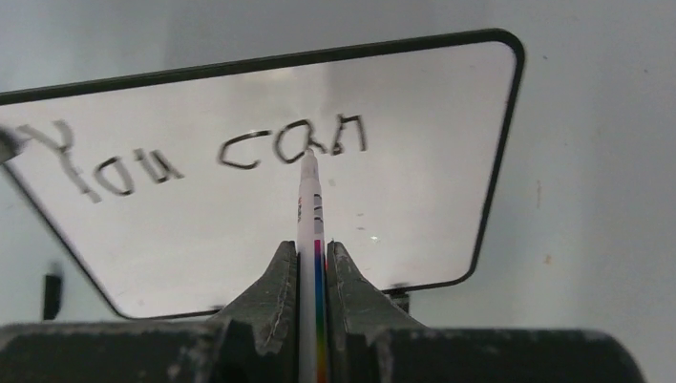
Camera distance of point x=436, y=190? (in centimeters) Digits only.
27.0
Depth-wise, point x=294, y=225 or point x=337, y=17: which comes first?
point x=294, y=225
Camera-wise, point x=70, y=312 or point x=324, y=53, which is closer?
point x=324, y=53
